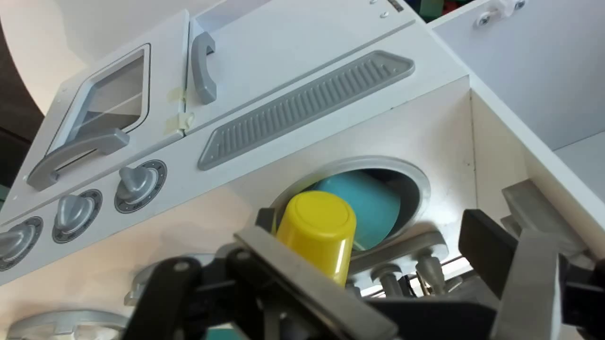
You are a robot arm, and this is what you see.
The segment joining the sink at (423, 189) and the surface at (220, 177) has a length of 19 centimeters.
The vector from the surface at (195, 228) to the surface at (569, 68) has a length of 41 centimeters.
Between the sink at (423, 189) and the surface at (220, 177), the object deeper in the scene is the sink at (423, 189).
